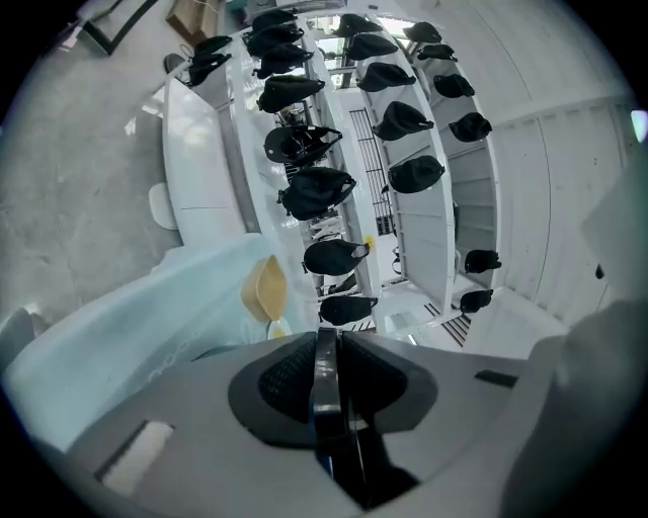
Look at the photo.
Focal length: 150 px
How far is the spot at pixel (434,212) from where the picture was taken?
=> Depth: 68.2 cm.
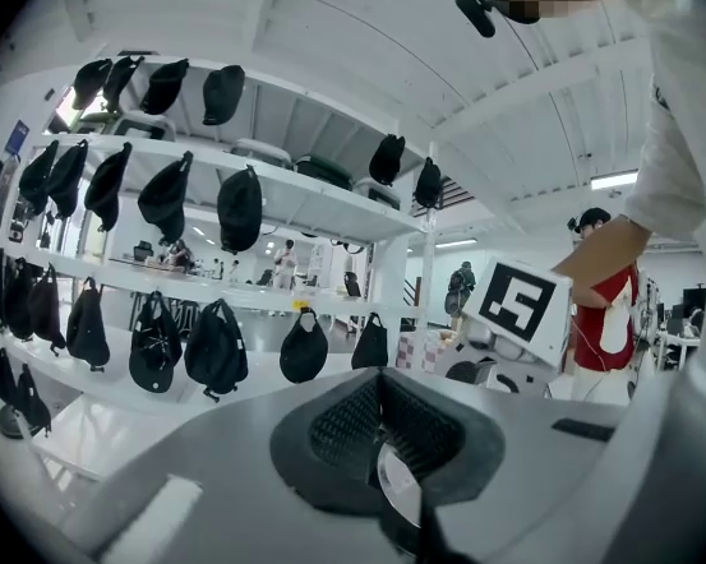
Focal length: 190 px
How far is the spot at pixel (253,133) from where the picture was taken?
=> Depth: 87.7 cm.
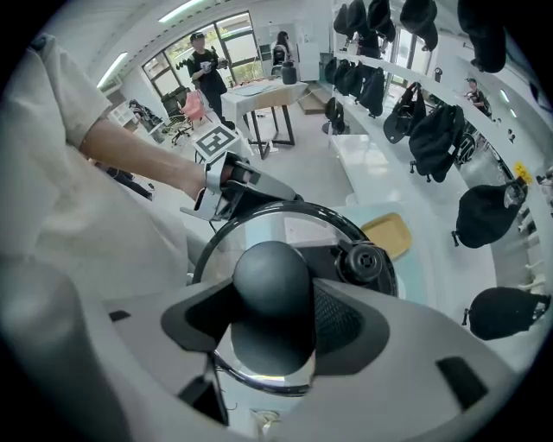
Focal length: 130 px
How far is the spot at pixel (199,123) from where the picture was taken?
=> Depth: 270.5 cm.
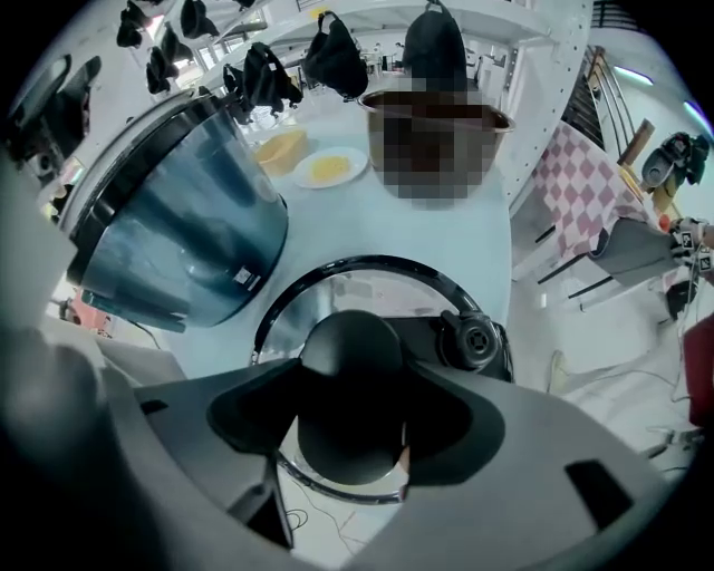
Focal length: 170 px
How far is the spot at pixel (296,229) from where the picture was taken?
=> Depth: 24.9 cm.
